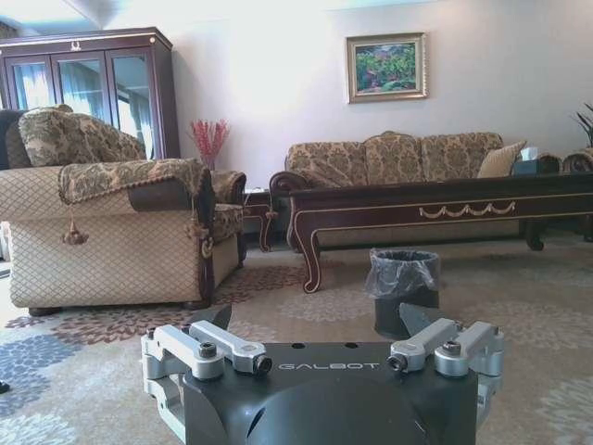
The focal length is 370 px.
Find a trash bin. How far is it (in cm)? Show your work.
Position in the image: (402, 275)
Edge pixels: (369, 293), (438, 296)
Apparent size = sqrt((438 - 369)**2 + (296 - 293)**2) = 69 px
True size ~ 22.1 cm
Distance from the camera = focal length * true size / apparent size = 370 * 22.1 / 69 = 118.5 cm
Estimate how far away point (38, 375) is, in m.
1.105
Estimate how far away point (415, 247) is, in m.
2.814
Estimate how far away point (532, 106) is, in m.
3.686
